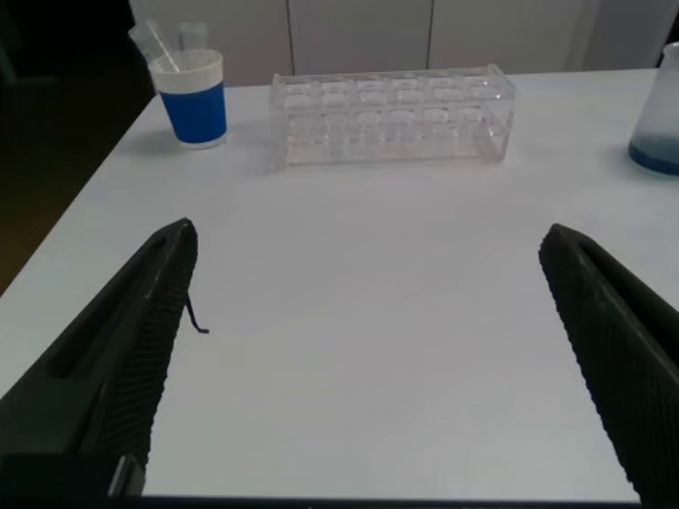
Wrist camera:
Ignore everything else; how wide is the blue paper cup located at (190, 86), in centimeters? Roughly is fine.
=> About 6 cm.
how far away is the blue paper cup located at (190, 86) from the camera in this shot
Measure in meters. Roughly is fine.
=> About 0.47 m.
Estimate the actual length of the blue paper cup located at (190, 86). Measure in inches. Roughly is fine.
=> About 4 in.
